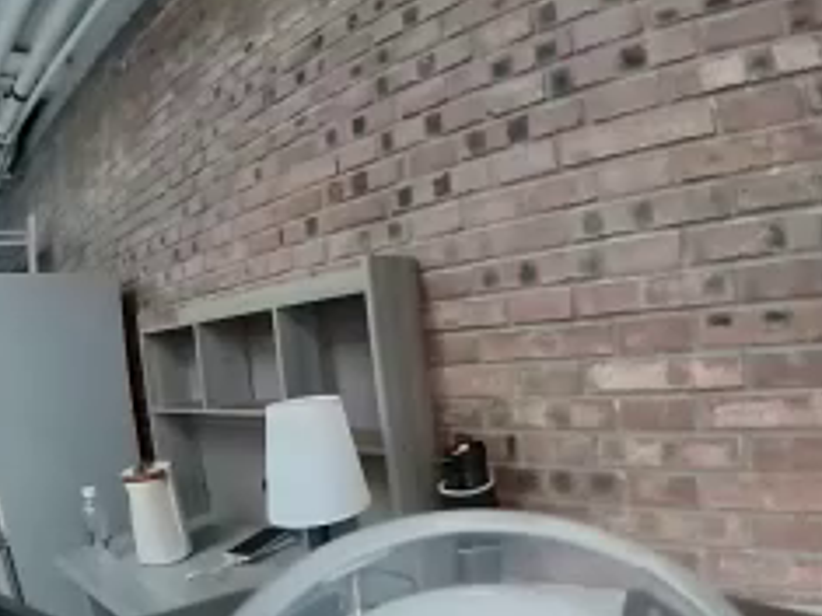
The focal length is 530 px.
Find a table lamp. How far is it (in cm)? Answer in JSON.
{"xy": [313, 477], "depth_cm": 72.5}
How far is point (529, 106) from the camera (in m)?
0.821
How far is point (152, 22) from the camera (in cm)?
158.4
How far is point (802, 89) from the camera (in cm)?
59.6
